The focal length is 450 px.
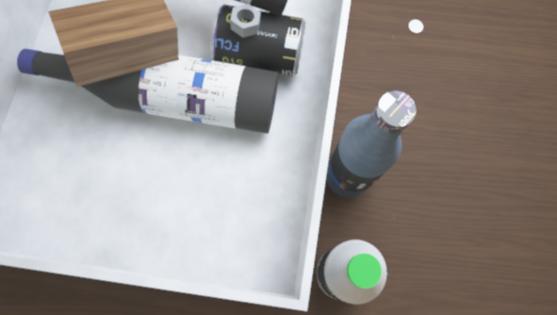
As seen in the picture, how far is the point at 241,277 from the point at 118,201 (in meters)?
0.17

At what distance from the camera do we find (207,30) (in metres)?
0.61

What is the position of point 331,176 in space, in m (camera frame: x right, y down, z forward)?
(0.063, 0.023, 0.530)

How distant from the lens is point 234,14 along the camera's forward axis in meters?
0.52

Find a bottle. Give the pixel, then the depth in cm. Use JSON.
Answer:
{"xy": [352, 272], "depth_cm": 40.0}

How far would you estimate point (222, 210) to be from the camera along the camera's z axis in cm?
55.1

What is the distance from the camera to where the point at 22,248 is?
1.763ft

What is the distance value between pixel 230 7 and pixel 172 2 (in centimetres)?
11.9

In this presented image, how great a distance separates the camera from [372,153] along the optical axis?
0.40 meters

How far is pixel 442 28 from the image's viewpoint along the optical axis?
626mm

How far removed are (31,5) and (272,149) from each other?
35.5 cm

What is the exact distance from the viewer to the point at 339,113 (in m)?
0.59

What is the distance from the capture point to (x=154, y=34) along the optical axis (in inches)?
18.47

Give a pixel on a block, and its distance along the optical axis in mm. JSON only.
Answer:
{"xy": [116, 36], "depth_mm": 457}

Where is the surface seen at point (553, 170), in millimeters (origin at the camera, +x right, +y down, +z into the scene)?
(368, 17, 573)
